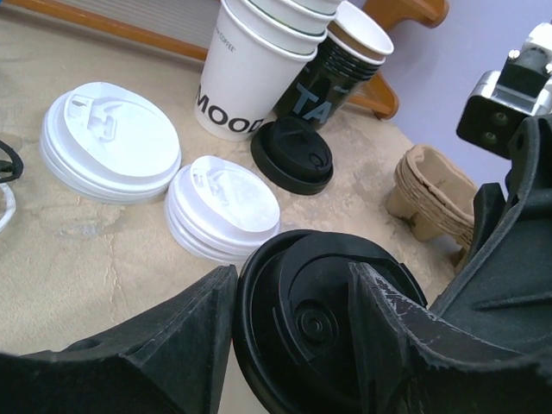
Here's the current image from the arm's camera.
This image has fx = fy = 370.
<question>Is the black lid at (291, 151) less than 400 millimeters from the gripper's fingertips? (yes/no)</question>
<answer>yes</answer>
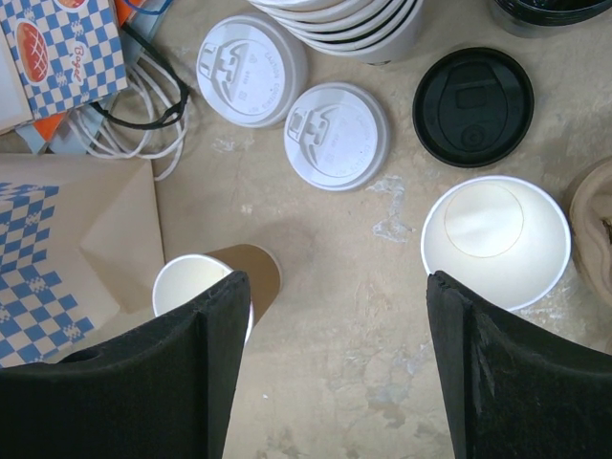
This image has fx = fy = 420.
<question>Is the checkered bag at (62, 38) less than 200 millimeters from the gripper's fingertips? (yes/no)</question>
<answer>no</answer>
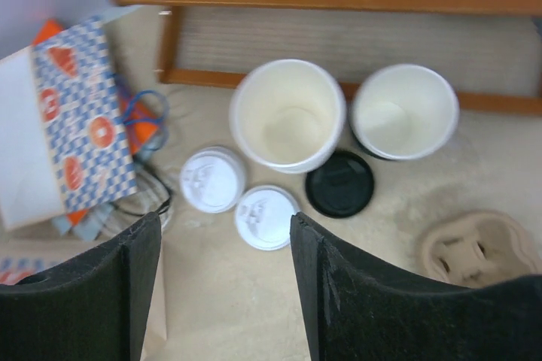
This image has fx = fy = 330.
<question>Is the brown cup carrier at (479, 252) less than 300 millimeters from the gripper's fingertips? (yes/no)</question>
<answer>no</answer>
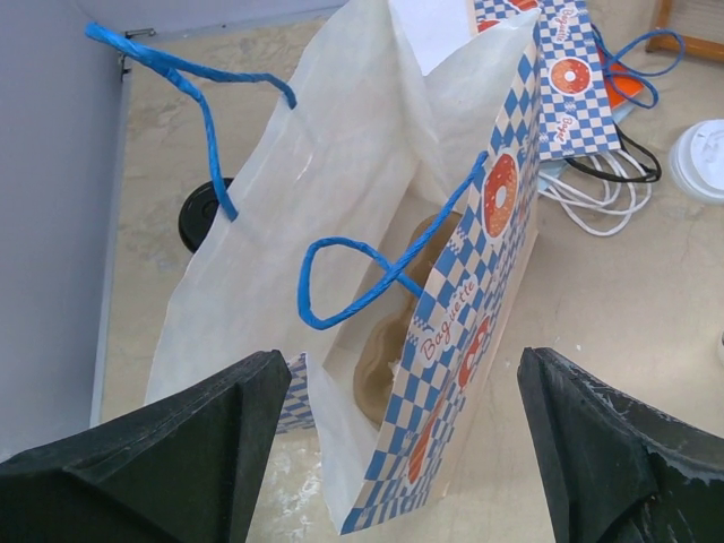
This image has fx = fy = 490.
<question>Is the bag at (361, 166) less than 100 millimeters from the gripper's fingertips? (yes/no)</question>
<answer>no</answer>
